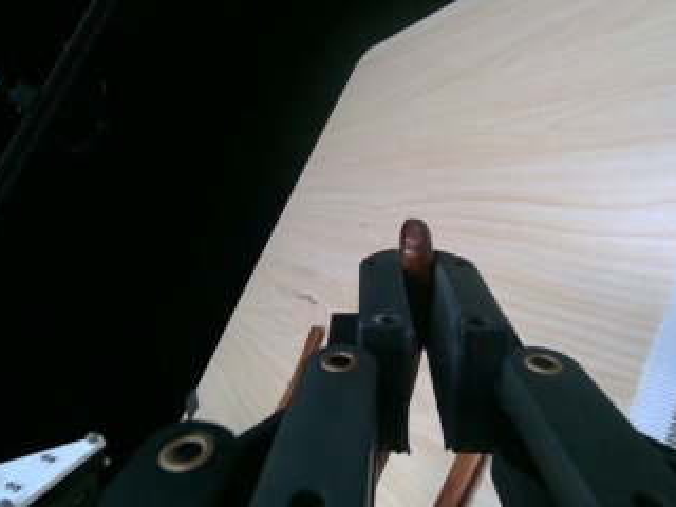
depth to the spot at column 425, row 142: 384 millimetres
nearest to cam (the spot at column 482, row 180|the spot at column 381, row 51): the spot at column 482, row 180
measured distance the spot at column 408, row 212 to the spot at column 372, row 66: 306 millimetres
point-to-point distance the spot at column 425, row 142–the spot at column 482, row 180: 98 millimetres
